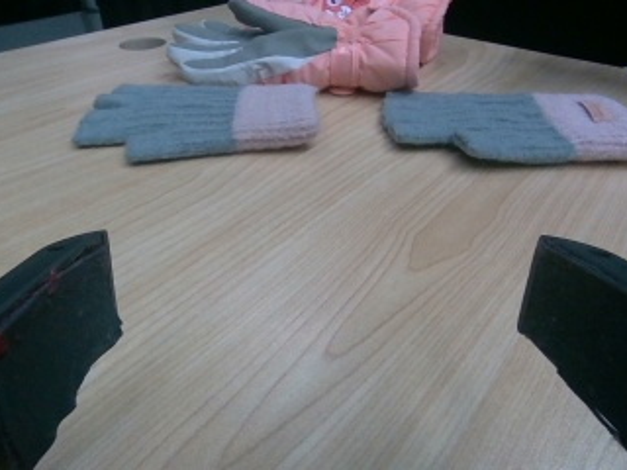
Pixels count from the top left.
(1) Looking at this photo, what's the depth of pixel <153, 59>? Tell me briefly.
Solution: It's about 0.402 m away.
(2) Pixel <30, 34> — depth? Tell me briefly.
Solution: Roughly 1.383 m.
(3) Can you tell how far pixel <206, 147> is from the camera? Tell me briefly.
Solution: Around 0.253 m.
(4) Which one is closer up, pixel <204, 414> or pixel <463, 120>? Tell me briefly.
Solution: The nearer one is pixel <204, 414>.
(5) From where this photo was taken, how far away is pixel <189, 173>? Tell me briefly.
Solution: 0.241 m.
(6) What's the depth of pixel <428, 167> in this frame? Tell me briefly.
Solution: Looks like 0.257 m.
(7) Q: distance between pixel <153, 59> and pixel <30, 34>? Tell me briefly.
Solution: Straight line: 1.382 m.
